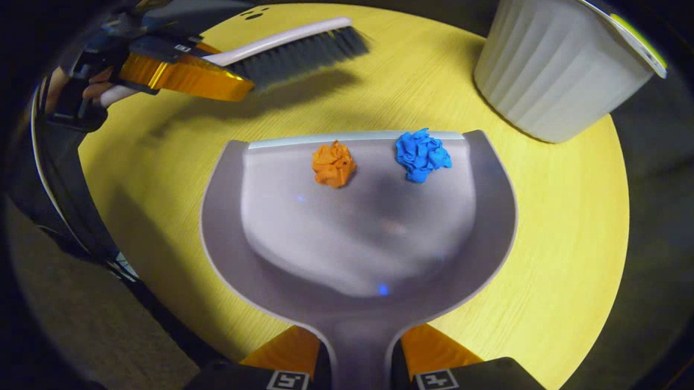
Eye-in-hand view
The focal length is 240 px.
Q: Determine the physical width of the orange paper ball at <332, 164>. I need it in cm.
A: About 3.0 cm
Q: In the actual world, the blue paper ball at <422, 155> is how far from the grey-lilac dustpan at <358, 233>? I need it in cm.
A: About 8.1 cm
